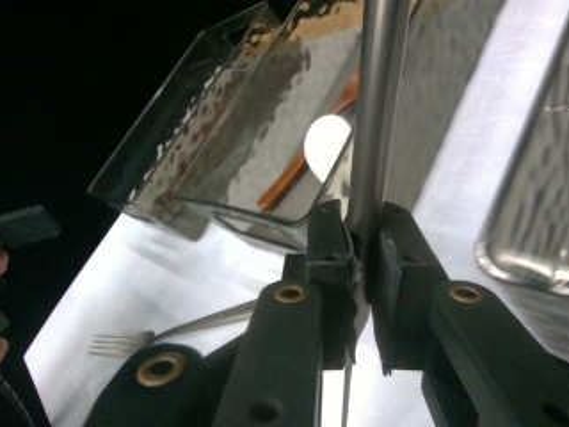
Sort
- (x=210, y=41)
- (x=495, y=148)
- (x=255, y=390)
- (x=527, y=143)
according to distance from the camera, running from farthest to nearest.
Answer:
(x=210, y=41), (x=495, y=148), (x=527, y=143), (x=255, y=390)

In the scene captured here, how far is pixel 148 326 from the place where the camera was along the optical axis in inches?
14.62

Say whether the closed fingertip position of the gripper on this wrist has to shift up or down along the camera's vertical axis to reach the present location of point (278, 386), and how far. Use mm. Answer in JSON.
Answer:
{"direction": "down", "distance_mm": 16}

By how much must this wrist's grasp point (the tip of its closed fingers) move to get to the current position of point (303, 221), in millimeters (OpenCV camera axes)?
(-9, -3, 71)

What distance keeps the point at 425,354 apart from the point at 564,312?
6.1 centimetres

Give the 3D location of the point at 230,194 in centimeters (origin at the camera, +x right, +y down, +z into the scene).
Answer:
(-4.4, -1.5, 32.5)

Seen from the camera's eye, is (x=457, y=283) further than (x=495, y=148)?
No

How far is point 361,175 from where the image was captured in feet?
0.295

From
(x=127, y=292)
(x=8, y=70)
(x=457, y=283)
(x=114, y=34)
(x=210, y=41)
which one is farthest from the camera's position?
(x=114, y=34)

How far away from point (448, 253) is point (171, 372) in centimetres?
18.3

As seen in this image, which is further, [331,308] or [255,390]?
[331,308]

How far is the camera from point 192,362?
0.191 feet

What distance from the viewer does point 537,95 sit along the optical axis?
0.130 m

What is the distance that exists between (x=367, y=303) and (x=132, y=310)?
0.360m

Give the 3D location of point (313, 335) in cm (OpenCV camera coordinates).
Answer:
(0.5, 1.9, 6.0)

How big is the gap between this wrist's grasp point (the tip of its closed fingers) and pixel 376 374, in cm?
12.1

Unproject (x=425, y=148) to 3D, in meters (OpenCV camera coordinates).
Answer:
(0.089, -0.041, 0.236)

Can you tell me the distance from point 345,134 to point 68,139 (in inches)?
32.61

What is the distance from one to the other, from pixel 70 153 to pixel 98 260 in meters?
0.492

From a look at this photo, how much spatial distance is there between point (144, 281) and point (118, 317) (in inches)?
1.78

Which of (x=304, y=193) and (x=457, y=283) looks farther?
(x=304, y=193)

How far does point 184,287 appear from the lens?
366 millimetres

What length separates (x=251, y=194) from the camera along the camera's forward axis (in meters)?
0.339

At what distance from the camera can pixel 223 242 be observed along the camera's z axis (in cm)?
36.2

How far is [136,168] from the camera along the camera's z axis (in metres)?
0.493

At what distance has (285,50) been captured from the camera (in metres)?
0.343

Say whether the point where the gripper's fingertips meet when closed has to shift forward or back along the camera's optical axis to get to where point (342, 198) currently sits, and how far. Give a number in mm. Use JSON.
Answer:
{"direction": "forward", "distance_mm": 81}
